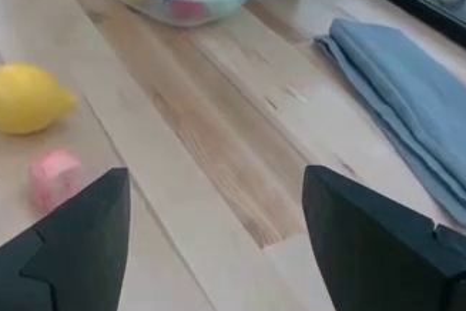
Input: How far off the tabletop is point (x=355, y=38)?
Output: Its height is 1.0 inches.
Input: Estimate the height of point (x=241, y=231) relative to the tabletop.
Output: It's 0.0 inches up.
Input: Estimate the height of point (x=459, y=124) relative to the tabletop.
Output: It's 0.6 inches up.
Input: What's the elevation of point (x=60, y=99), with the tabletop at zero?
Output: Its height is 1.0 inches.
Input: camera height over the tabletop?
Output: It's 8.2 inches up.
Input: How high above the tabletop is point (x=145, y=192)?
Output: It's 0.0 inches up.
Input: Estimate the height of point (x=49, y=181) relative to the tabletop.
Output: Its height is 0.8 inches.
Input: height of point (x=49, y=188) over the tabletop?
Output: Its height is 0.7 inches.
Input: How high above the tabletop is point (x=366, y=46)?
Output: It's 0.9 inches up.
